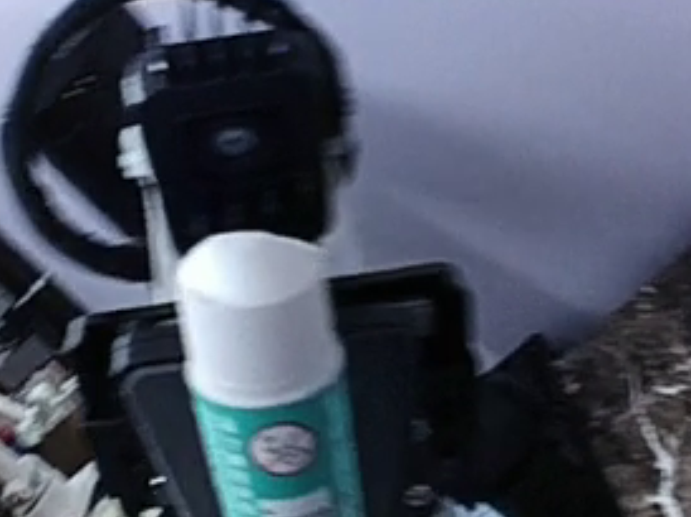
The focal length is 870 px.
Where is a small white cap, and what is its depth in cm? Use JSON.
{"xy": [253, 288], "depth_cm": 11.7}
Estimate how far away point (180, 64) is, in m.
0.149
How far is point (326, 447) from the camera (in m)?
0.126
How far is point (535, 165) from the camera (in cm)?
73.6
